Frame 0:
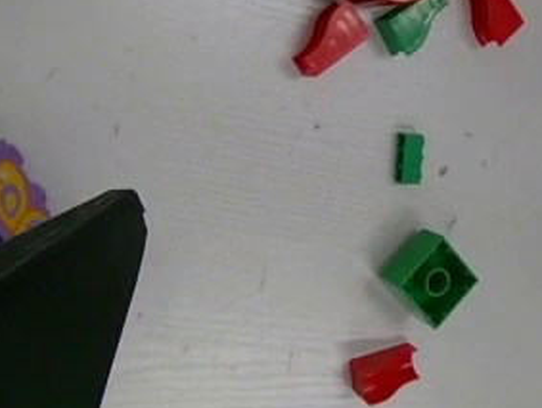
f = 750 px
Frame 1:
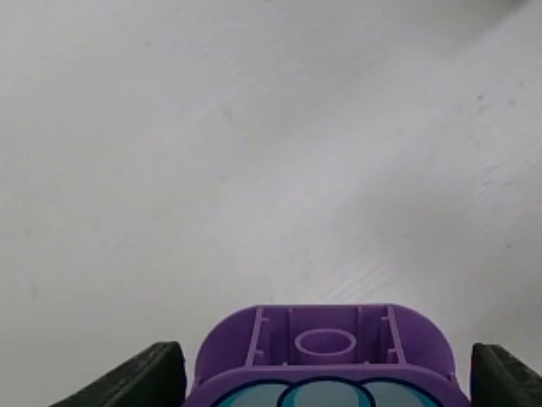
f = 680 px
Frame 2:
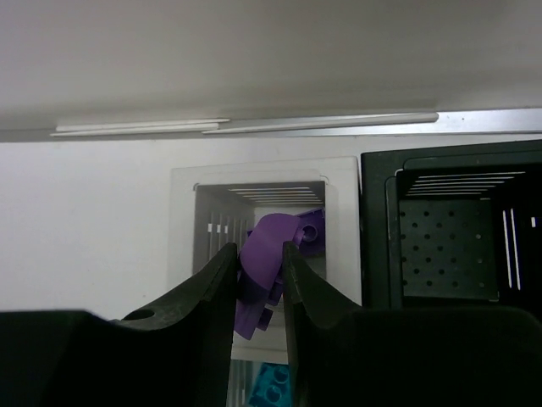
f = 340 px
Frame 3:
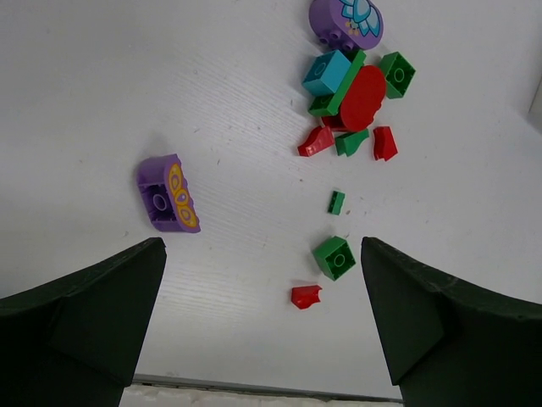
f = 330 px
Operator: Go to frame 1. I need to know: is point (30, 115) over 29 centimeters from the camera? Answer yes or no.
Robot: Yes.
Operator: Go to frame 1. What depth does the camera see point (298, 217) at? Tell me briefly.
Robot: Point (298, 217) sits 37.8 centimeters from the camera.
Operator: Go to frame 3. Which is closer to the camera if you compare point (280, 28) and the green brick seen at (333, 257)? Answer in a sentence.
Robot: Of the green brick seen at (333, 257) and point (280, 28), the one nearer the lens is point (280, 28).
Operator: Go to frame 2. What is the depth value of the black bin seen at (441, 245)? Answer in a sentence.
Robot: The photo places the black bin seen at (441, 245) at a depth of 24.9 centimeters.
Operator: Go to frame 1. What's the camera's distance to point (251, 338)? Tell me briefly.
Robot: Point (251, 338) has a depth from the camera of 15.4 centimeters.
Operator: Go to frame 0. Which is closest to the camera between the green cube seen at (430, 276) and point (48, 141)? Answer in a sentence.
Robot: Of the green cube seen at (430, 276) and point (48, 141), nearest the camera position is point (48, 141).
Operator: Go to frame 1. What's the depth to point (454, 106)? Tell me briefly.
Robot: Point (454, 106) appears at a camera distance of 39.1 centimeters.
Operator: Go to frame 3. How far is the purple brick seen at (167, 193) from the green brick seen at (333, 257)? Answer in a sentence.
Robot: A straight line from the purple brick seen at (167, 193) to the green brick seen at (333, 257) would be 18.0 centimeters long.
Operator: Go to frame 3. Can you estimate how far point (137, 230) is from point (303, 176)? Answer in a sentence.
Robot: Measured point to point, point (303, 176) and point (137, 230) are 15.8 centimeters apart.
